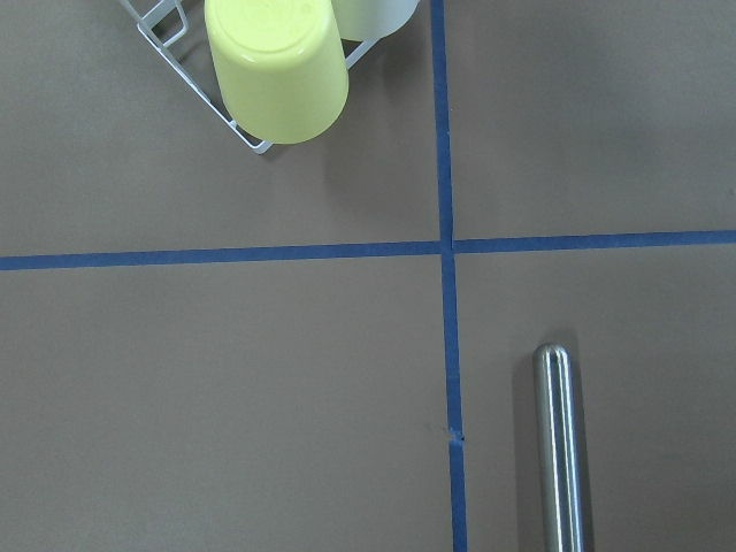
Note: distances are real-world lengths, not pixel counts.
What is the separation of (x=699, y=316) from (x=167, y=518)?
0.403 meters

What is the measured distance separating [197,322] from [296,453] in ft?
0.387

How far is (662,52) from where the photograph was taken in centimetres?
38.7

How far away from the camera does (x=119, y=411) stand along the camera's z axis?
0.386m

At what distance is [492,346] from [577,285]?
0.074m

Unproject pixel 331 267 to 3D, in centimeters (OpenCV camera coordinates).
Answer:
(-2.7, -0.8, 38.7)

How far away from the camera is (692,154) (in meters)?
0.382

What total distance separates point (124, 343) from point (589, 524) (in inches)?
13.84

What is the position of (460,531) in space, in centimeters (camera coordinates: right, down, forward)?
(6.4, 17.7, 37.4)

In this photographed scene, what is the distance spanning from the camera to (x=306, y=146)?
392 millimetres

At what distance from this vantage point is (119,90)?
40.0 cm

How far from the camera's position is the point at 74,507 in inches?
15.09

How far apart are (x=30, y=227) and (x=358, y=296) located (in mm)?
249

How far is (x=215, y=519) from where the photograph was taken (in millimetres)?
379

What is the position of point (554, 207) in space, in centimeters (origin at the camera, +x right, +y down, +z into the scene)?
(13.4, -5.1, 38.4)

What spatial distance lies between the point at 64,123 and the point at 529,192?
13.69 inches

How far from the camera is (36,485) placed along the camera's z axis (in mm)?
385

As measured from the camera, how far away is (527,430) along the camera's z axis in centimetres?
37.6
